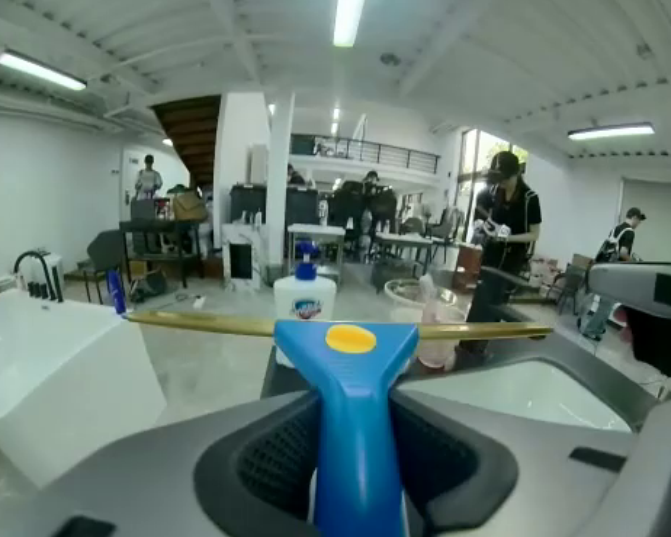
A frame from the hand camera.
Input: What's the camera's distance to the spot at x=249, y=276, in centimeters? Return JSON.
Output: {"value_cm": 293.2}
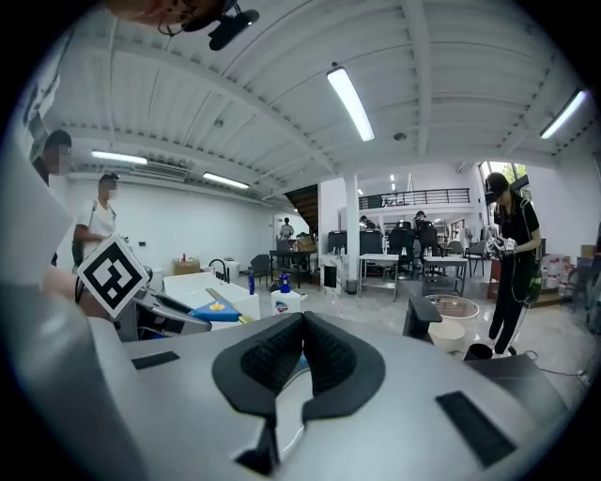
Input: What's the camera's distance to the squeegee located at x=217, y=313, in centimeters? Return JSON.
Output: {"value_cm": 20.1}
